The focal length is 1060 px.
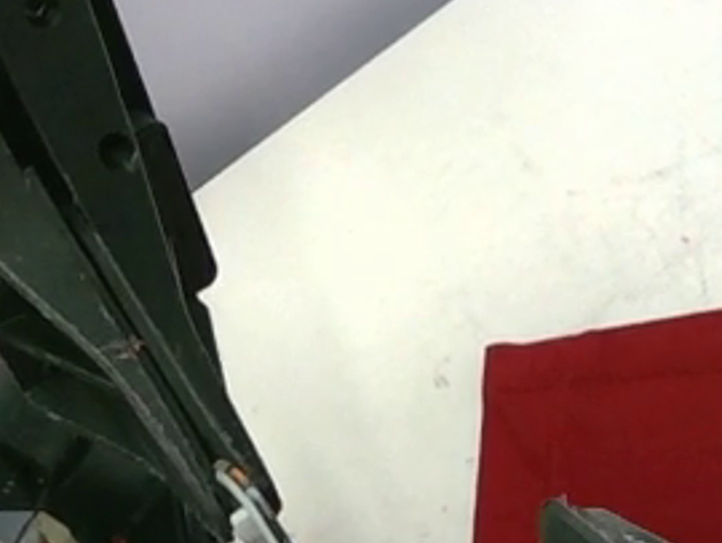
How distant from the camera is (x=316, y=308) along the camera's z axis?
608 millimetres

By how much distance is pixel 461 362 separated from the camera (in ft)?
1.728

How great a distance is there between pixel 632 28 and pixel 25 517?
0.458 meters

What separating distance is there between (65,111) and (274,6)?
1.813 feet

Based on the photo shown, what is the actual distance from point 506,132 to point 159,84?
0.899ft

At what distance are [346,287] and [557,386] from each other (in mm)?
163

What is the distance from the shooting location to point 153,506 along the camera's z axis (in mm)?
562

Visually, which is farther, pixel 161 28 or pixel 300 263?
pixel 161 28

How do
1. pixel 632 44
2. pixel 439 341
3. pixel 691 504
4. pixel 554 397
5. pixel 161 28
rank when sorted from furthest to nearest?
pixel 161 28, pixel 632 44, pixel 439 341, pixel 554 397, pixel 691 504

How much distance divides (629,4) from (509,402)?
0.870 ft

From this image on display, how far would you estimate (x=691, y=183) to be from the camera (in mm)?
522

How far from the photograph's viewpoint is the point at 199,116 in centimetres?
78.2

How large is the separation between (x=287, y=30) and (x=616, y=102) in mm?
268

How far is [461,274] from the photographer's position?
56.5cm

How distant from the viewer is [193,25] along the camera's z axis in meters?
0.739

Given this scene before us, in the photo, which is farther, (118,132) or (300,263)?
(300,263)

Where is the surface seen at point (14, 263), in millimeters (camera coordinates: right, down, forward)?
(-70, -2, 209)

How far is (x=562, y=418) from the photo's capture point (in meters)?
0.471

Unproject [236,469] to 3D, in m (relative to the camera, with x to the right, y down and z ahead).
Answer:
(-0.025, 0.040, 0.208)

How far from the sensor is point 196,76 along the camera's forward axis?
0.762 metres

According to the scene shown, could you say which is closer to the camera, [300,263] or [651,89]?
[651,89]

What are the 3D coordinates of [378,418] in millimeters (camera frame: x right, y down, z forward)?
(8, 74, 531)

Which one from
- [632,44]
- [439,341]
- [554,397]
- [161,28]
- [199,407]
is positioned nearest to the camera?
[199,407]
